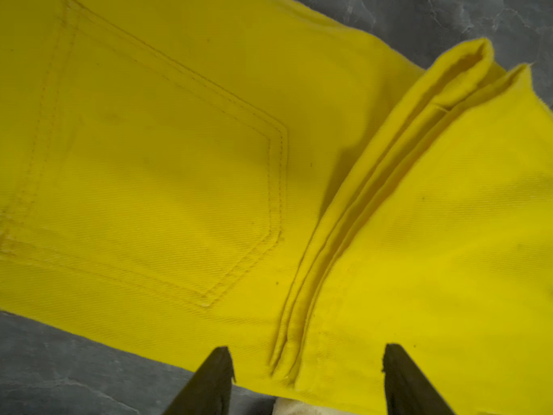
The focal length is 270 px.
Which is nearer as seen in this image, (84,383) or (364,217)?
(364,217)

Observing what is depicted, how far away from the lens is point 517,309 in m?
0.17

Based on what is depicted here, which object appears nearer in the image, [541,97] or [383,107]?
[383,107]

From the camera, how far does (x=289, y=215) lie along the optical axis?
16.0 centimetres

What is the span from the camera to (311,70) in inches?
5.64

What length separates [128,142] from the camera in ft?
0.50

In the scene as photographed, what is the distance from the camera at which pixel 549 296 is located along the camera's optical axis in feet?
0.56

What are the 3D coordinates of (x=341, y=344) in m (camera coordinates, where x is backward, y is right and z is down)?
(-0.180, 0.045, 0.087)

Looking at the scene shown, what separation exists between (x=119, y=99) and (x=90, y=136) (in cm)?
2.5

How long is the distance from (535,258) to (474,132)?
92 millimetres

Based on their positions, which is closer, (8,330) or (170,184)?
(170,184)

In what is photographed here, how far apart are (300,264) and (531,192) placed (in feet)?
0.47

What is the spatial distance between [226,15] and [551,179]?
0.672 ft

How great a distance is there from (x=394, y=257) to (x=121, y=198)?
161 mm

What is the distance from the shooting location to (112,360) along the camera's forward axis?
0.636ft

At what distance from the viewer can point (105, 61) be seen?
0.469 feet

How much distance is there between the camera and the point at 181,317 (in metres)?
0.17

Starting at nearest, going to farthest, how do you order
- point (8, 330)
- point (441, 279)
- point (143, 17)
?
point (143, 17) → point (441, 279) → point (8, 330)

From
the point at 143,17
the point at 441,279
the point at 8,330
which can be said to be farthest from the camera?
the point at 8,330

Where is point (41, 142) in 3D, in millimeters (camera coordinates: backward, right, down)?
(-151, -120, -31)

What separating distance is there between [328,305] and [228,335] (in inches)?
2.67

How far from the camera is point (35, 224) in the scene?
0.526 feet

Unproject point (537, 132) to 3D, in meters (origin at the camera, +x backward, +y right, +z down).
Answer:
(-0.145, 0.152, -0.041)
